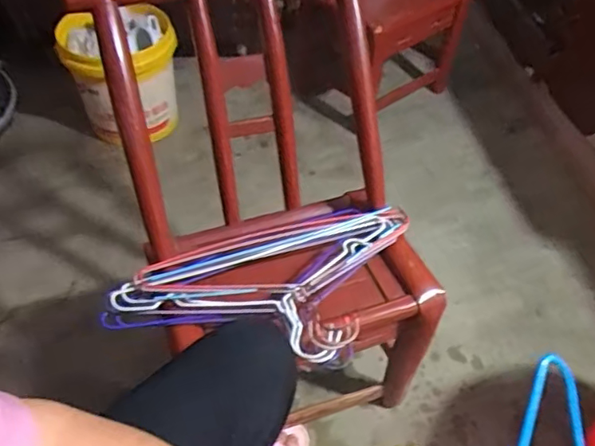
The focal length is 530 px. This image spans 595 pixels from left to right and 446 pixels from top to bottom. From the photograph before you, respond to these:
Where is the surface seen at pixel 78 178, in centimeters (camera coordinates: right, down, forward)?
(-51.5, -10.3, 126.1)

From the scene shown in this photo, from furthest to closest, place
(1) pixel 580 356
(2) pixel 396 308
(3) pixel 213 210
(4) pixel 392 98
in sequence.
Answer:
(4) pixel 392 98, (3) pixel 213 210, (1) pixel 580 356, (2) pixel 396 308

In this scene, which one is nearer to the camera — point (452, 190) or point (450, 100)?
point (452, 190)

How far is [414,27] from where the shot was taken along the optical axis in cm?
134.8

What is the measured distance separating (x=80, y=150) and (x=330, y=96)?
696mm

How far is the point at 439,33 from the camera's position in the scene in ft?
4.671

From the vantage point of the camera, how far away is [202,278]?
733 mm

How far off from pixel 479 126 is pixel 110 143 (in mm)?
1058

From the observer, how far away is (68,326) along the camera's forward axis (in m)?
0.966

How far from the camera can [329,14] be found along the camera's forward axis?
143.5 cm

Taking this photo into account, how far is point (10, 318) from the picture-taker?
3.135ft

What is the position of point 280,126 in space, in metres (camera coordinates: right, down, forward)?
(-0.025, -0.139, 0.786)

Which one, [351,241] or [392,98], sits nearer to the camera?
[351,241]

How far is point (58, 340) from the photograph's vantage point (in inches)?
37.78

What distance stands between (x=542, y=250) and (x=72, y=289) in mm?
1027

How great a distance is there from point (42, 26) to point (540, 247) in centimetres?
139.7

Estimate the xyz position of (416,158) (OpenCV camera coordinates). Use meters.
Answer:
(0.309, -0.165, 1.400)

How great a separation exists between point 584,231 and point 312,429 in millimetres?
762

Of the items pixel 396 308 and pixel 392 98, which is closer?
pixel 396 308

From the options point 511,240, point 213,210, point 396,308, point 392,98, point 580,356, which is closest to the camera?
point 396,308

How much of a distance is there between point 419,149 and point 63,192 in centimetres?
88.9

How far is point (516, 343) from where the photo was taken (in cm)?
104.0

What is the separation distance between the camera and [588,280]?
116.1 centimetres
